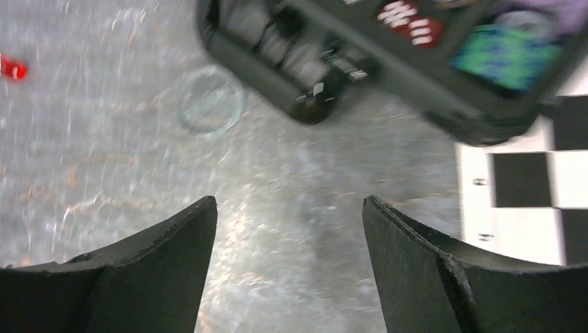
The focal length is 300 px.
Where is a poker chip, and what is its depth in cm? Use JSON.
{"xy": [530, 21], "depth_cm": 15.5}
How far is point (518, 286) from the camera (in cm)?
4.7
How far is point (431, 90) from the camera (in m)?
0.17
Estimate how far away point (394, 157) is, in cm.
21.7
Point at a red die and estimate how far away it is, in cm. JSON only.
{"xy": [423, 32], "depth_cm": 17.5}
